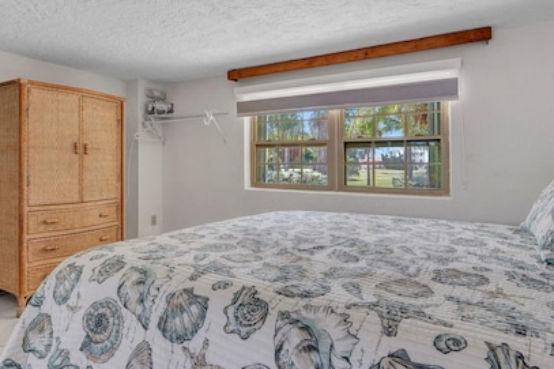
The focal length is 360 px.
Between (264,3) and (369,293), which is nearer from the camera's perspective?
(369,293)

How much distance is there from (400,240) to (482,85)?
5.55 ft

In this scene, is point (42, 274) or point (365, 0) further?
point (42, 274)

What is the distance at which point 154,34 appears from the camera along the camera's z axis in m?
2.61

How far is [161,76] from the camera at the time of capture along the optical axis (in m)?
3.94

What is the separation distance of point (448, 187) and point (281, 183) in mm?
1574

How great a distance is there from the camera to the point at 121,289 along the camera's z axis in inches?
48.3

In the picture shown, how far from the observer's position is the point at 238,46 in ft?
9.76

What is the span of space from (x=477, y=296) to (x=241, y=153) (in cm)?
301

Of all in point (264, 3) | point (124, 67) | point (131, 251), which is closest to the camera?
point (131, 251)

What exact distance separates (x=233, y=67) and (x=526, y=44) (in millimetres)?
2440

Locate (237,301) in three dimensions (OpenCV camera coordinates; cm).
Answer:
(-12, 33, 106)

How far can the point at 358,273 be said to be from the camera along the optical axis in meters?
1.32

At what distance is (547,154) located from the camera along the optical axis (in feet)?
8.78

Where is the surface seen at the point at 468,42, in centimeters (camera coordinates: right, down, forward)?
(143, -107, 278)

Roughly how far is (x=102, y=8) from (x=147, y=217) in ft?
8.47

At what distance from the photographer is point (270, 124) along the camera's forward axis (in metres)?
3.89

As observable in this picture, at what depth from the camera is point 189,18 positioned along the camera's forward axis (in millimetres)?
2348

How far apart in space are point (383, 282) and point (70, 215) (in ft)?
8.98

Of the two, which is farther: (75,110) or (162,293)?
(75,110)

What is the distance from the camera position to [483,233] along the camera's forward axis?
6.74 ft

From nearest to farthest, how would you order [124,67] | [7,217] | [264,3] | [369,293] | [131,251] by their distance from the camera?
[369,293] < [131,251] < [264,3] < [7,217] < [124,67]

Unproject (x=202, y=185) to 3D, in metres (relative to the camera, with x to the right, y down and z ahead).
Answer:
(-0.88, 0.01, 4.13)
